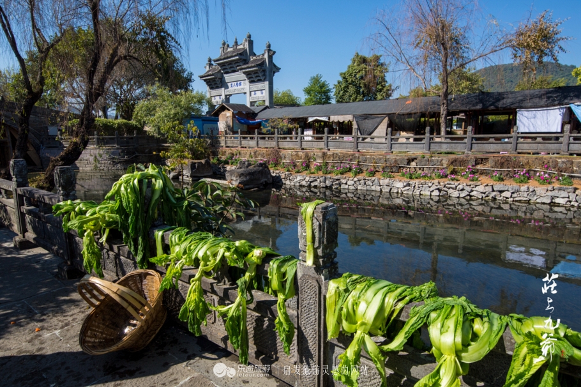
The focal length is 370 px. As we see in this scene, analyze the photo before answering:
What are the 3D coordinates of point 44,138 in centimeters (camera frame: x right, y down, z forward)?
(-1401, -311, 2097)

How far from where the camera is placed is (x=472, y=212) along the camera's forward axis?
1176 cm

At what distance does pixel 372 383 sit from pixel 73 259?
3.99 m

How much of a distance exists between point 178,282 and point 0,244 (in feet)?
15.9

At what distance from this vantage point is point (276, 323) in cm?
245

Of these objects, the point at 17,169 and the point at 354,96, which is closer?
the point at 17,169

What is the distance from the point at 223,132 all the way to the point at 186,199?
23.6 meters

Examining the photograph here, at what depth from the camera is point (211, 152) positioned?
923 inches

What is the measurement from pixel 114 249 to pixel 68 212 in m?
0.86

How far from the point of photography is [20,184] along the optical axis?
589 centimetres

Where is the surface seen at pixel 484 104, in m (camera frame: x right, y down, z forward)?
(9.61, -4.40, 18.20)

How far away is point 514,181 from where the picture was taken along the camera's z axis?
44.2ft

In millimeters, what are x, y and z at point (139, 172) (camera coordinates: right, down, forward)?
(-1370, -188, 3342)

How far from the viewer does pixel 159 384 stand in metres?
2.67

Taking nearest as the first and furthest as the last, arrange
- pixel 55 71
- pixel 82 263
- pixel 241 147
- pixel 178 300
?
pixel 178 300, pixel 82 263, pixel 55 71, pixel 241 147

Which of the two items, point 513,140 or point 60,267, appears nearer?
point 60,267

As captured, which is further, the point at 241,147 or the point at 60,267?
the point at 241,147

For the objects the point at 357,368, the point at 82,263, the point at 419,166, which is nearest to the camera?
the point at 357,368

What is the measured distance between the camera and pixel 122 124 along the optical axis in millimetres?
27062

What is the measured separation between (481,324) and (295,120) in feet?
81.0

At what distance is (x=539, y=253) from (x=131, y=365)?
834 centimetres

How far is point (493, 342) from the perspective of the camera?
5.31ft

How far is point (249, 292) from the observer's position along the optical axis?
267 cm
